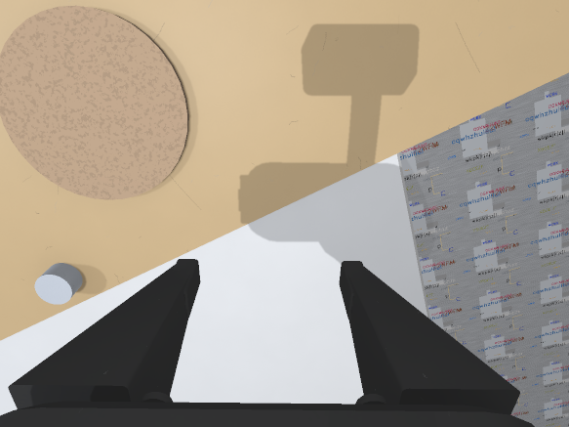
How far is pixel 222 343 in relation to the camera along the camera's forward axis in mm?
252

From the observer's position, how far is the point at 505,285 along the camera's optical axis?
1.169 m

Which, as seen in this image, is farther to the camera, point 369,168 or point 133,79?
point 369,168

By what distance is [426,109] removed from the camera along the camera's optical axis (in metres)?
0.191

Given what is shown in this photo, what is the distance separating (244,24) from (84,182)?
0.398 feet

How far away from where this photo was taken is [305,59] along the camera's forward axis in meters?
0.179

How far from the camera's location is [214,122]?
190 millimetres

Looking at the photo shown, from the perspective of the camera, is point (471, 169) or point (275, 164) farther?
point (471, 169)

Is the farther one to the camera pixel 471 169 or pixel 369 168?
pixel 471 169

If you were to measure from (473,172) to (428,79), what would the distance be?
3.098ft

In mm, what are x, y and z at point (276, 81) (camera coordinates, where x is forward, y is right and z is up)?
(183, -4, 68)

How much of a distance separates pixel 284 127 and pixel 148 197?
89mm

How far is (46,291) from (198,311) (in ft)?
0.304

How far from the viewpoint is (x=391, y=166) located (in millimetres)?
204

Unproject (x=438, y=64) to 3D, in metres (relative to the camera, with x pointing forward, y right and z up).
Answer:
(0.182, 0.079, 0.076)

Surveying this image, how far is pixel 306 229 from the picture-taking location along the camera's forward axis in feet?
0.715

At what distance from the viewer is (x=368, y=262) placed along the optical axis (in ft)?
0.751
